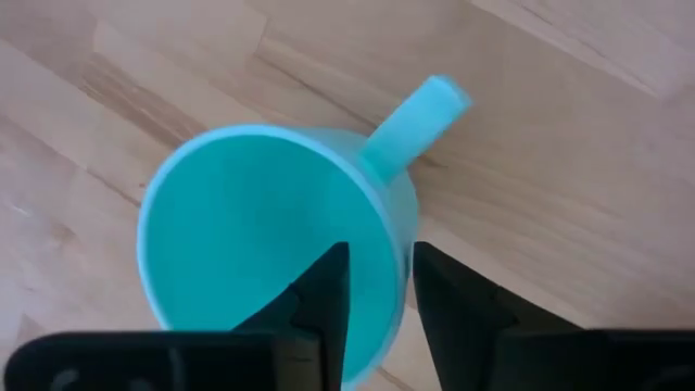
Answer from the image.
(1) I wonder if pixel (633, 191) is further away from the camera than the handle located at (418, 120).
Solution: yes
(2) how much behind pixel (657, 163) is pixel (26, 183)
(Unit: mm)
Solution: 101mm
(3) Measure how far pixel (253, 352) and the handle located at (418, 120) are from each other. (Unit: mm)
Solution: 76mm
(4) I want to know how far pixel (232, 284) is from the camera. (Unit: mm)
Solution: 137mm
(5) What depth would a depth sensor at the camera report for pixel (253, 352)? (Unit: mm)
Solution: 35mm
(6) From this vantage point, how far off is pixel (517, 274)? (Unit: mm)
Solution: 168mm
(7) What is the distance between pixel (653, 116) and pixel (657, 163), measured point to point? (Unit: mm)
Solution: 19mm
